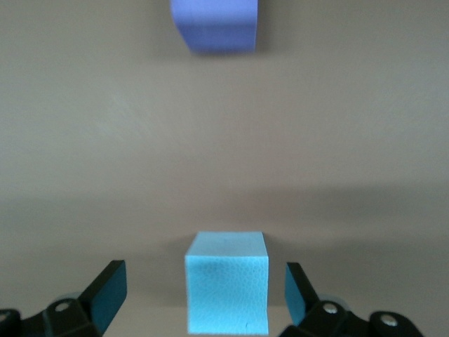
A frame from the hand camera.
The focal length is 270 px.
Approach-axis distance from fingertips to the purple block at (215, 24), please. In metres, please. Approx. 0.049 m
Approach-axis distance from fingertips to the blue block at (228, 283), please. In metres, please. Approx. 0.024 m
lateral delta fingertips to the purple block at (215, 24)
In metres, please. 0.003 m right
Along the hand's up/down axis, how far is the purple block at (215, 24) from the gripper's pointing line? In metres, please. 0.159 m up
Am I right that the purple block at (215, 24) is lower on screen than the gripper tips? No
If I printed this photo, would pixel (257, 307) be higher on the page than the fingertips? No
